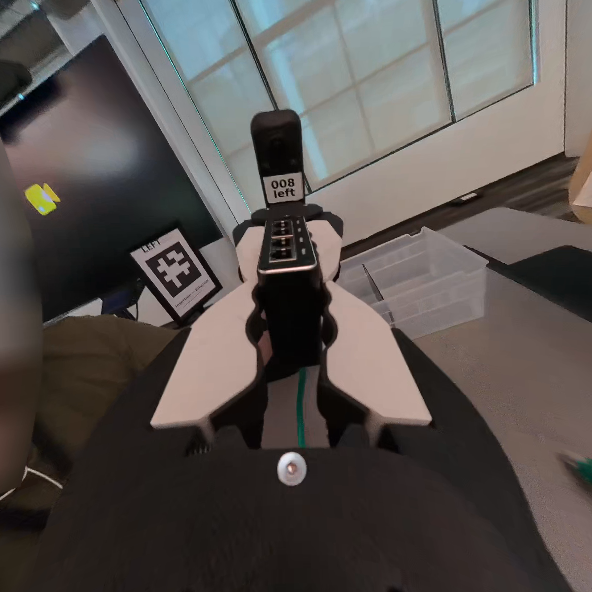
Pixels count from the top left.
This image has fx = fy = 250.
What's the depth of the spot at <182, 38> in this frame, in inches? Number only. 88.1
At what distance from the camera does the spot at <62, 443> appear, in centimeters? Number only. 31.5
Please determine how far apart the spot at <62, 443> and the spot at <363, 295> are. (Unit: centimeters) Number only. 55.6
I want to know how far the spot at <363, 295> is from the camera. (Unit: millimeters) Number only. 577
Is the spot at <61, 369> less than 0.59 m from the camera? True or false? true
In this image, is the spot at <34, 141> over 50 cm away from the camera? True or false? true
